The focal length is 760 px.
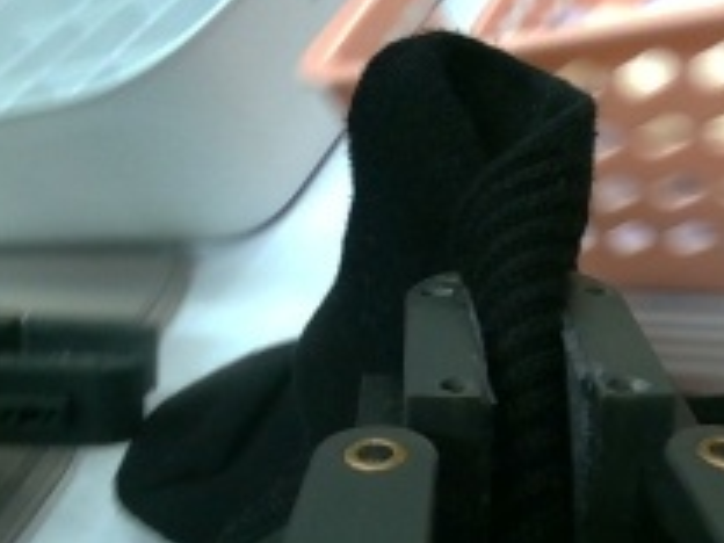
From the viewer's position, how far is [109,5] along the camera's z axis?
0.490 metres

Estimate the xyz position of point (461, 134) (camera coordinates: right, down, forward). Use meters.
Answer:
(0.015, -0.021, 0.114)

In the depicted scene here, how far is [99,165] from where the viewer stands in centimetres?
30.7

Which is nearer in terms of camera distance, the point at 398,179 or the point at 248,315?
the point at 398,179

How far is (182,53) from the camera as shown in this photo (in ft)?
0.868

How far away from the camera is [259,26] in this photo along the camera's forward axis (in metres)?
0.289

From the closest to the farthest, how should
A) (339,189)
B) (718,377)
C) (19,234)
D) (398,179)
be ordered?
(398,179), (718,377), (339,189), (19,234)

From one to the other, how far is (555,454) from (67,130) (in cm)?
26.0

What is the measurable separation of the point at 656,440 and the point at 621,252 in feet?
0.403

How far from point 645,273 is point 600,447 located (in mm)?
127

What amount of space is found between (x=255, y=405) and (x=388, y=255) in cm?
11.9

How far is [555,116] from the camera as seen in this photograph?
10.8cm

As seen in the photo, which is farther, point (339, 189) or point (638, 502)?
point (339, 189)

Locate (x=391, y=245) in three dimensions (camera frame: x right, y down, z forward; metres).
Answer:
(0.005, -0.004, 0.122)

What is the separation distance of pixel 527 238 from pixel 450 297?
1.3cm

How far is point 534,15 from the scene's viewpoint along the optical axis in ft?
0.892

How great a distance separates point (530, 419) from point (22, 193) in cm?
32.2

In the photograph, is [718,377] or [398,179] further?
[718,377]

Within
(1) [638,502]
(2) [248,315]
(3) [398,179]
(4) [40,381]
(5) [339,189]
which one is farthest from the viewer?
(5) [339,189]

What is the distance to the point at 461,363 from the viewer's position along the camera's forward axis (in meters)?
0.080

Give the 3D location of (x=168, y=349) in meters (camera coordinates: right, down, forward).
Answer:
(-0.069, 0.029, 0.285)

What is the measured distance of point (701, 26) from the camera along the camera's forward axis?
5.17 inches

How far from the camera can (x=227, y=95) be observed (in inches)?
11.08
